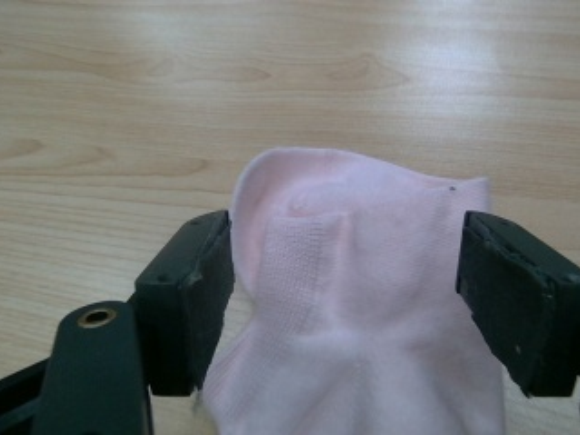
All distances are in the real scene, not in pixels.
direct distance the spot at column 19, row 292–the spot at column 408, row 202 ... 143 millimeters
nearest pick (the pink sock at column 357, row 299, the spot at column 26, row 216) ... the pink sock at column 357, row 299
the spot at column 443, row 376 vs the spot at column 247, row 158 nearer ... the spot at column 443, row 376
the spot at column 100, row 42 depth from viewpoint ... 229 millimeters
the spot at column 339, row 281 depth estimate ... 111 millimeters
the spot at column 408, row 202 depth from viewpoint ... 120 millimeters
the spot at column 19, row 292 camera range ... 150 millimeters
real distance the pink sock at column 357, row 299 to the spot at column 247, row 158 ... 86 millimeters
